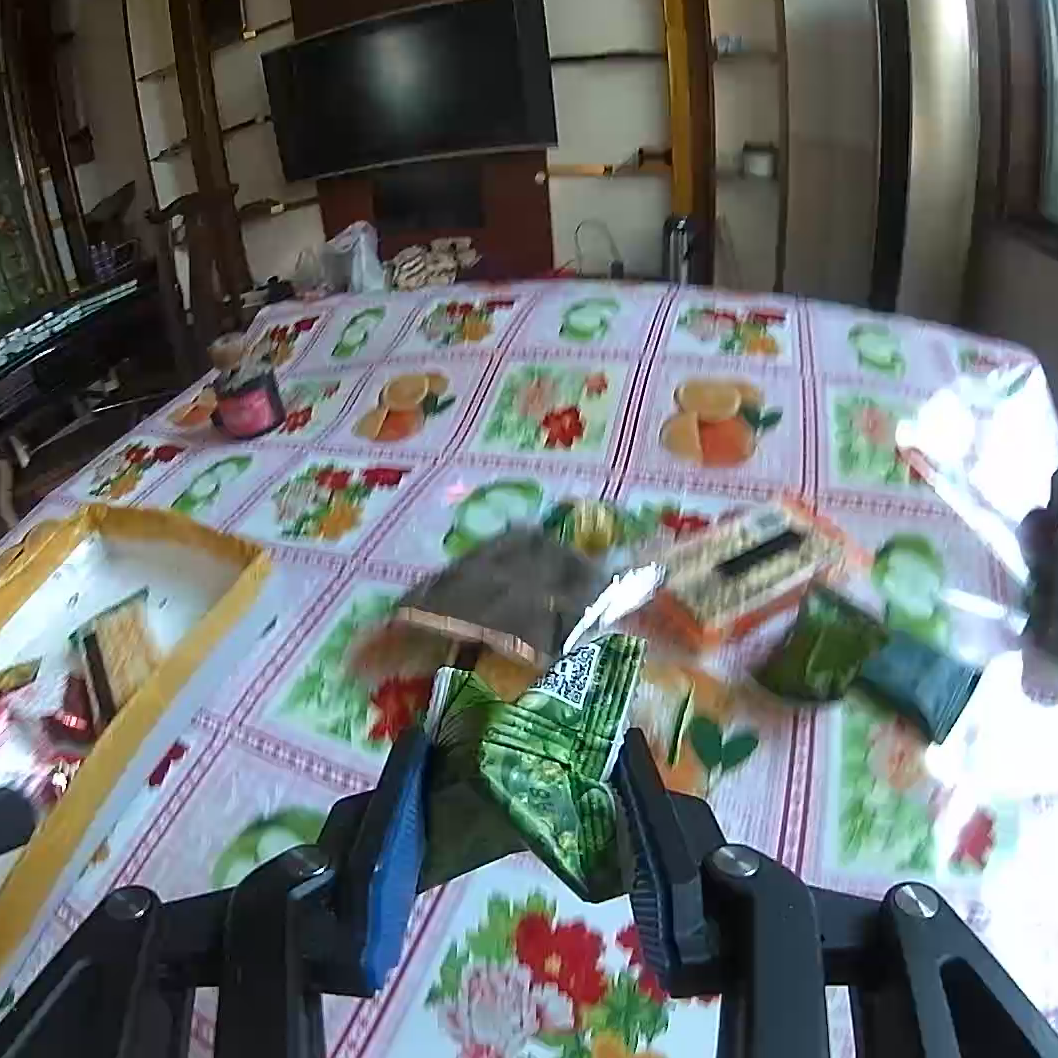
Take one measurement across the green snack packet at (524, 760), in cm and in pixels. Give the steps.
True span ≈ 3.3 cm
Endpoints: (434, 754), (612, 767)
Span in pixels = √((612 − 434)² + (767 − 754)²) = 178 px
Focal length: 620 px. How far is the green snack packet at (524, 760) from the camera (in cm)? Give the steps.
Depth = focal length × true span ÷ span in pixels = 620 × 3.3 ÷ 178 = 11.5 cm
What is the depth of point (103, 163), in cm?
223.1
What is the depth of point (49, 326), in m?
1.41
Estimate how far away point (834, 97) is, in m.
1.35
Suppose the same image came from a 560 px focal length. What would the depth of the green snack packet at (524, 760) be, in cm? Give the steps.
Depth = focal length × true span ÷ span in pixels = 560 × 3.3 ÷ 178 = 10.4 cm
